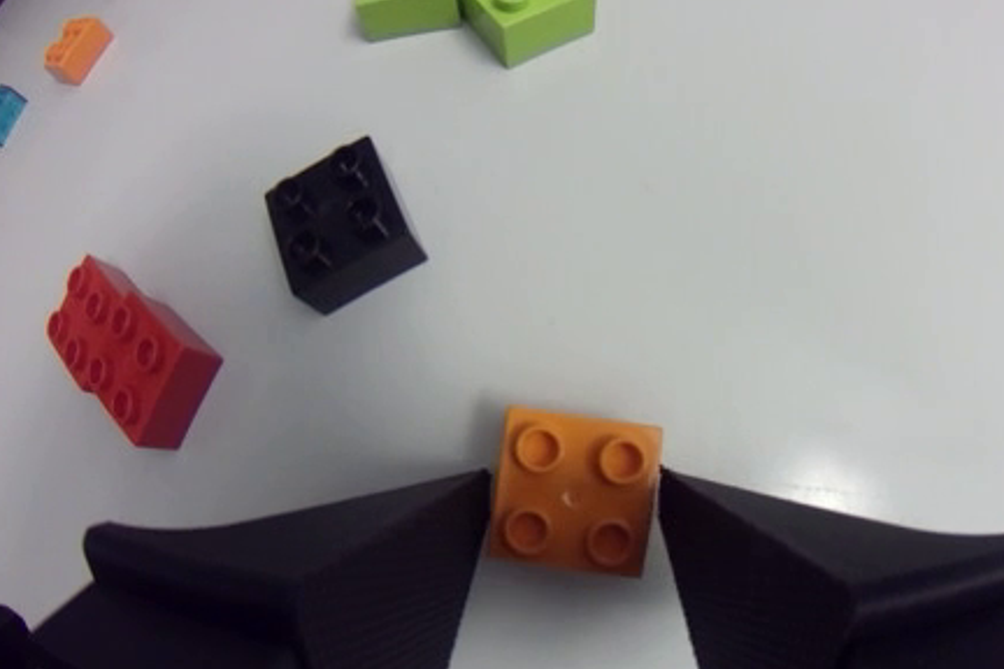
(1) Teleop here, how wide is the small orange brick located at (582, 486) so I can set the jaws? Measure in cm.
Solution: Looks like 3.1 cm.
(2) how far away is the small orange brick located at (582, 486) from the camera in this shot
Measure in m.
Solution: It's 0.101 m away.
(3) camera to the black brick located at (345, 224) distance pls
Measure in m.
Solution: The camera is 0.110 m from the black brick located at (345, 224).
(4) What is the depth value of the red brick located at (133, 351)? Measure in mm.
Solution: The camera is 102 mm from the red brick located at (133, 351).
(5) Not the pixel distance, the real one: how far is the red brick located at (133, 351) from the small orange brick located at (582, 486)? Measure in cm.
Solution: Around 12.0 cm, point to point.
